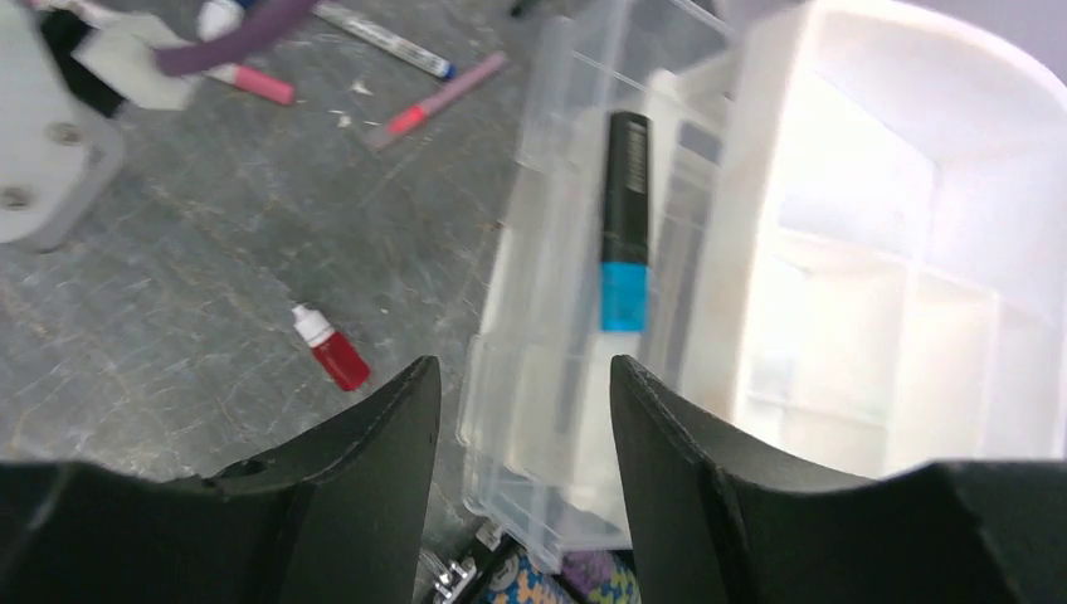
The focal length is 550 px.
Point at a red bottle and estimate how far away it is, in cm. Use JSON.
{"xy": [335, 352], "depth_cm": 32.3}
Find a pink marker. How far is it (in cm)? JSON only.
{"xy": [420, 112], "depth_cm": 35.4}
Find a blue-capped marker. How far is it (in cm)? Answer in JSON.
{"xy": [624, 235], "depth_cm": 25.5}
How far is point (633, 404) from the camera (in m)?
0.113
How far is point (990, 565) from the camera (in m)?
0.031
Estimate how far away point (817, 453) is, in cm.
22.6
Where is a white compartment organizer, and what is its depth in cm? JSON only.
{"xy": [861, 251], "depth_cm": 21.3}
